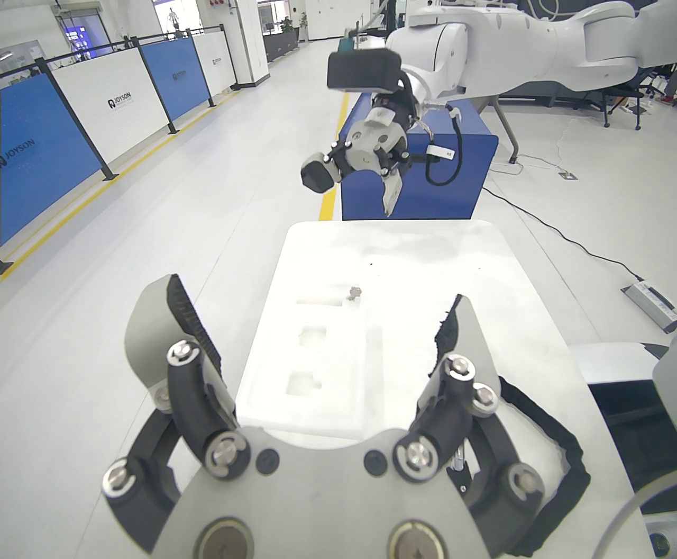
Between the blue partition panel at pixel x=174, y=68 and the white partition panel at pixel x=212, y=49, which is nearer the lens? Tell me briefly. That's the blue partition panel.
